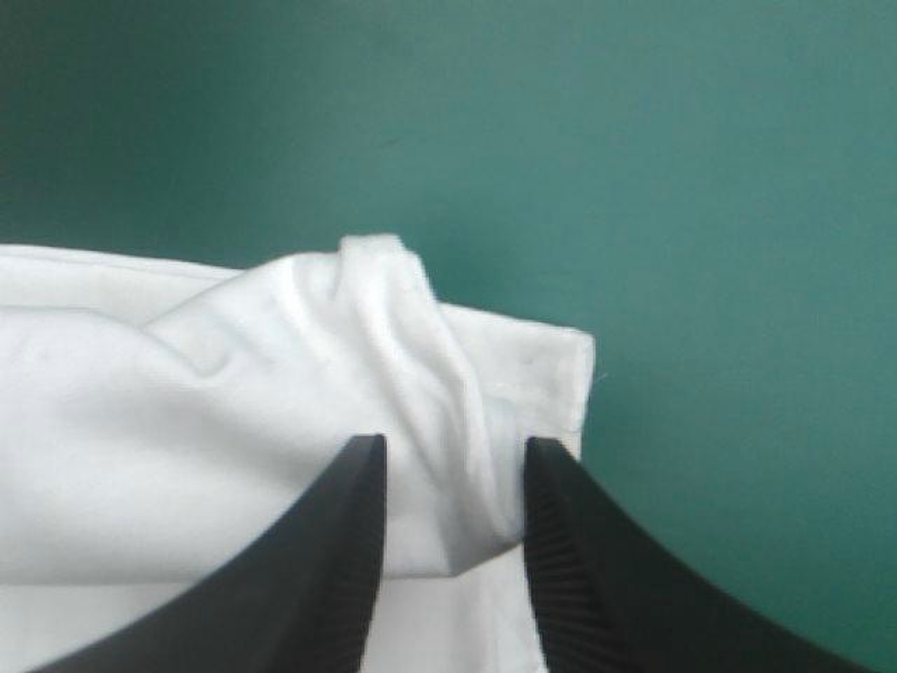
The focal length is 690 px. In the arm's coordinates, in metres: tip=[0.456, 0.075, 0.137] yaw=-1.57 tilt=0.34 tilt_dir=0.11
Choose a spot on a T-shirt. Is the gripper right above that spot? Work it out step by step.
T-shirt: at (142, 422)
Going straight down, the gripper lands at: (454, 486)
Gap right in the picture ≈ -0.056 m
Gap up in the picture ≈ 0.010 m
Picture right, in the arm's axes = (cos(yaw), sin(yaw)) = (cos(-1.57), sin(-1.57)) = (0.001, -1.000)
Picture up, in the arm's axes = (-sin(yaw), cos(yaw)) = (1.000, 0.001)
Move = gap right * picture right + gap up * picture up = -0.056 * (0.001, -1.000) + 0.010 * (1.000, 0.001) = (0.010, 0.056) m
New position = tip + move = (0.456, 0.075) + (0.010, 0.056) = (0.466, 0.131) m
Length of the move = sqrt(0.010^2 + 0.056^2) = 0.057 m
Lined up (within 0.02 m)? 0.057 >= 0.02, so no
